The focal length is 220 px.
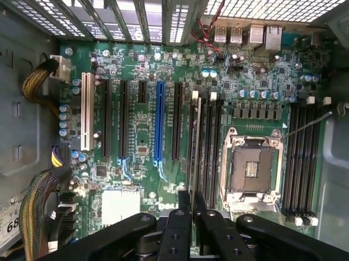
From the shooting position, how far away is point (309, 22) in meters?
0.215

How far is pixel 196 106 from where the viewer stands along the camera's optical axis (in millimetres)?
249

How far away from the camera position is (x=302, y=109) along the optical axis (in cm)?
25.5

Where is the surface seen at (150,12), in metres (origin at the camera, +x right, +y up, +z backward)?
(-0.019, 0.097, -0.171)

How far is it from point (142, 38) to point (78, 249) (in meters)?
0.210

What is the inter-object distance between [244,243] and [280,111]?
21.2 cm

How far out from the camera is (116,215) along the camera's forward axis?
10.11 inches

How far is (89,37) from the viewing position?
0.232m

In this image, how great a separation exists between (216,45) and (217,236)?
217 mm

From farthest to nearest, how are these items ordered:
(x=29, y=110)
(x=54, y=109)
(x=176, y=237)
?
(x=54, y=109) → (x=29, y=110) → (x=176, y=237)

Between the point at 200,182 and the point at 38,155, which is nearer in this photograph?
the point at 38,155

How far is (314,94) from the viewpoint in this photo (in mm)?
255

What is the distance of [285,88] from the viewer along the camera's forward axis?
0.259m

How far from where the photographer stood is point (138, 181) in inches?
10.19

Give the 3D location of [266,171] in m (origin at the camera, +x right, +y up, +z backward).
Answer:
(0.114, -0.047, -0.265)

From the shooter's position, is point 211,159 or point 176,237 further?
point 211,159

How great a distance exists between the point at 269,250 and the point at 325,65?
0.259m

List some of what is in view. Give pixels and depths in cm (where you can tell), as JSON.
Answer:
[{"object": "motherboard", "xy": [141, 140], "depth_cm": 25.4}, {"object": "ram", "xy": [194, 146]}]
